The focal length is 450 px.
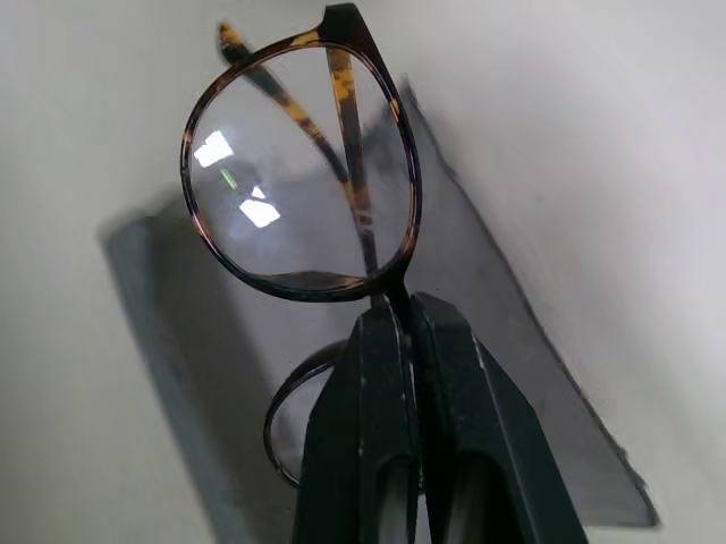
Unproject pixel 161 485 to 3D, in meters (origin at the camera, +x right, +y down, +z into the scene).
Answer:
(-0.067, 0.074, 0.152)

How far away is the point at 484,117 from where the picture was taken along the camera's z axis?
0.189 meters

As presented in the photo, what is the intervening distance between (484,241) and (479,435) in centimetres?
12.5

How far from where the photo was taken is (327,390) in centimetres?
7.0

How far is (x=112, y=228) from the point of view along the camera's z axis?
0.171 meters

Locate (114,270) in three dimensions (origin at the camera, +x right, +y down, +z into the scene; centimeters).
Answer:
(-9.2, -0.1, 16.8)

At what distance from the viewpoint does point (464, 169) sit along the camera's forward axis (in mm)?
182

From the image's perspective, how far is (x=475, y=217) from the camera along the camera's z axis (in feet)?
0.583

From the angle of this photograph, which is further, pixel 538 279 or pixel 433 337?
pixel 538 279

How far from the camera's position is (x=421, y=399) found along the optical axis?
7.2 centimetres

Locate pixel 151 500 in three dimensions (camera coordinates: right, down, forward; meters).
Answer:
(-0.070, 0.078, 0.151)

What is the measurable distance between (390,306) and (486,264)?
0.093 meters

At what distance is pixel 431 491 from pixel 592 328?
126mm

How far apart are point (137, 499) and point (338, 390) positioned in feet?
0.412

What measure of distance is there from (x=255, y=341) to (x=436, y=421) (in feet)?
0.337

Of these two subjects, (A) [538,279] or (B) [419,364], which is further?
(A) [538,279]

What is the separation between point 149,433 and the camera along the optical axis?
0.156 m

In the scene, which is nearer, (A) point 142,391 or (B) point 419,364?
(B) point 419,364

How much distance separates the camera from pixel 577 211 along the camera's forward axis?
181mm

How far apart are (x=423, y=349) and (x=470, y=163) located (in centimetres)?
12.6

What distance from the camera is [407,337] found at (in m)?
0.084
